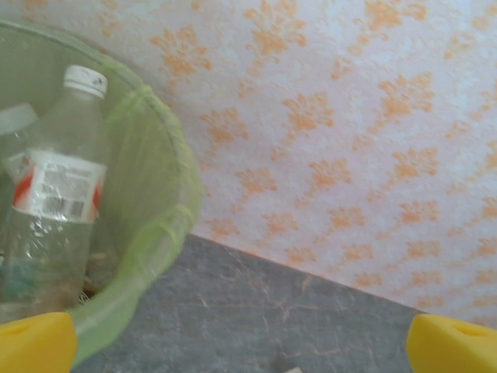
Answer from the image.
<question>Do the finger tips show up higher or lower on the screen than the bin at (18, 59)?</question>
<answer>Lower.</answer>
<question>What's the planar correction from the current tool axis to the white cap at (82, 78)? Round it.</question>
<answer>Left 13 cm; up 5 cm.</answer>
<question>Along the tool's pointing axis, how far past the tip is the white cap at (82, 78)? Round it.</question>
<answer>Roughly 21 cm.</answer>
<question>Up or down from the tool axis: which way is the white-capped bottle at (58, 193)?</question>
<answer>Down.</answer>
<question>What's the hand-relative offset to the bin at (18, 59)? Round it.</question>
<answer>Left 19 cm; up 6 cm; forward 23 cm.</answer>
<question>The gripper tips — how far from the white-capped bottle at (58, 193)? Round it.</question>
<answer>Roughly 21 cm.</answer>
